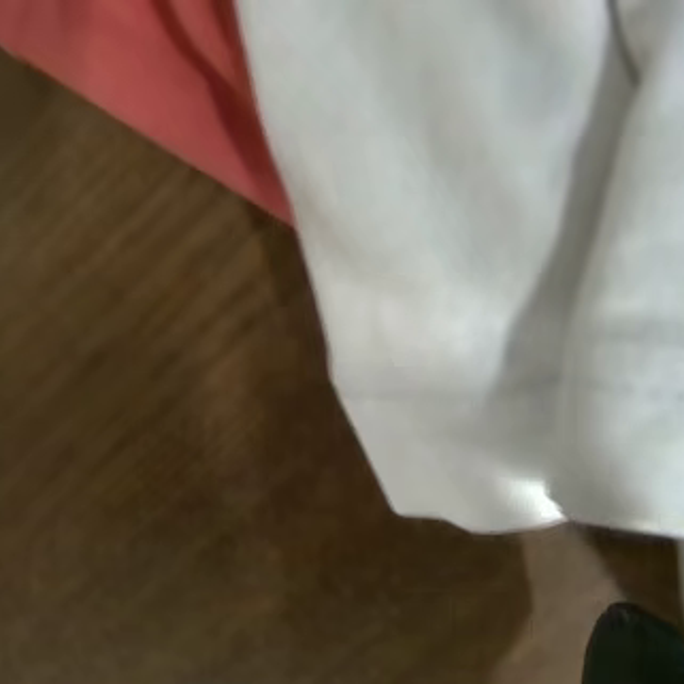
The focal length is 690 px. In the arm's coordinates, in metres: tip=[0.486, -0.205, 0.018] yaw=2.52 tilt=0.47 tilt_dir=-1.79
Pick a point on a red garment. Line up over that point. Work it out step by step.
Red garment: at (139, 62)
Spot straight below the gripper: (291, 581)
Error right in the picture ≈ -0.024 m
Error up in the picture ≈ 0.089 m
Picture right, in the arm's axes = (cos(yaw), sin(yaw)) = (cos(2.52), sin(2.52)) = (-0.813, 0.582)
Picture up, in the arm's axes = (-sin(yaw), cos(yaw)) = (-0.582, -0.813)
Move = error right * picture right + error up * picture up = -0.024 * (-0.813, 0.582) + 0.089 * (-0.582, -0.813) = (-0.032, -0.086) m
Target = tip + move = (0.486, -0.205) + (-0.032, -0.086) = (0.454, -0.291) m
Distance to move = sqrt((-0.032)^2 + (-0.086)^2) = 0.092 m
Lined up before the move (within 0.02 m)? 0.092 >= 0.02, so no
